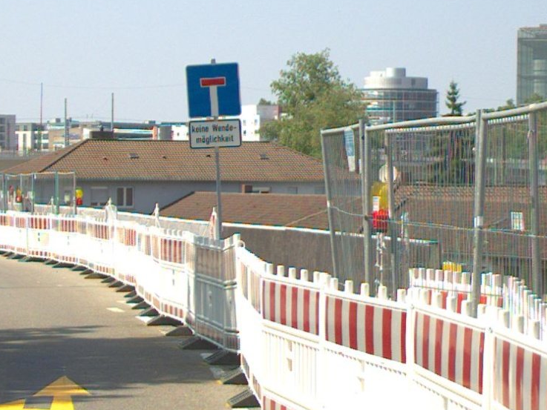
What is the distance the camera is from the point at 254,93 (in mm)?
28458

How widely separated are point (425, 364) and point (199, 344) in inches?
539

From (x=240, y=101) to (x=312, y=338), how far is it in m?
13.5

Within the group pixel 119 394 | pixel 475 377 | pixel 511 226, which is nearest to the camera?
pixel 475 377

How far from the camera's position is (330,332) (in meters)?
14.7

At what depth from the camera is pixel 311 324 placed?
1536 centimetres

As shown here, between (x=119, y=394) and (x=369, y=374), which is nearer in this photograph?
(x=369, y=374)

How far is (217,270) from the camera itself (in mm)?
24985

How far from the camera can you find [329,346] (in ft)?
48.4

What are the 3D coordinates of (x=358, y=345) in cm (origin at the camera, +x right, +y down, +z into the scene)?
(46, 76, 1384)

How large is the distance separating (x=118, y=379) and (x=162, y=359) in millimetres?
2313

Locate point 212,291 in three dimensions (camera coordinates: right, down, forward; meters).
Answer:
(-0.62, 0.88, 26.11)

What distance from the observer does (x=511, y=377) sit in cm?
1003

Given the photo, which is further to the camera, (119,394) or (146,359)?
(146,359)

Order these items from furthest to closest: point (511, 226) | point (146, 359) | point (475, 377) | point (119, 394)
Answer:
1. point (146, 359)
2. point (119, 394)
3. point (511, 226)
4. point (475, 377)

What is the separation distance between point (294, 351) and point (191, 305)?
41.7 ft

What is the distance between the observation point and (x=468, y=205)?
14.3 m

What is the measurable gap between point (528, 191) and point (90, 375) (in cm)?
1006

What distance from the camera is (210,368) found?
2267cm

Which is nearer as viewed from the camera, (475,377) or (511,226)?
(475,377)

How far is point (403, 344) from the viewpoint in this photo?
1275 centimetres

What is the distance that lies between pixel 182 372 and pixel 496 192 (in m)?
9.23

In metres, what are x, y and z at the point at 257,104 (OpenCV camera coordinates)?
(-0.17, -1.12, 28.44)
